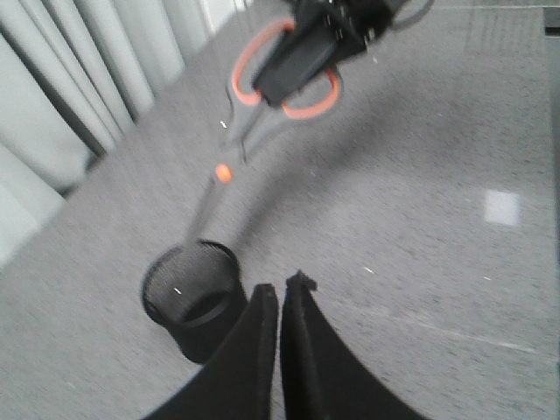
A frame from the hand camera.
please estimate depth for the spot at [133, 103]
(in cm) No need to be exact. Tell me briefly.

Its depth is about 78 centimeters.

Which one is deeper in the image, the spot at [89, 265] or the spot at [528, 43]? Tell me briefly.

Looks like the spot at [528, 43].

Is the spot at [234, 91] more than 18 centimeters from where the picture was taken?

yes

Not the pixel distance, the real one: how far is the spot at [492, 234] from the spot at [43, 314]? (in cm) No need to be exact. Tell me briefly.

Close to 52 centimeters.

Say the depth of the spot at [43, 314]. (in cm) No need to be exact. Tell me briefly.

Maybe 50 centimeters.

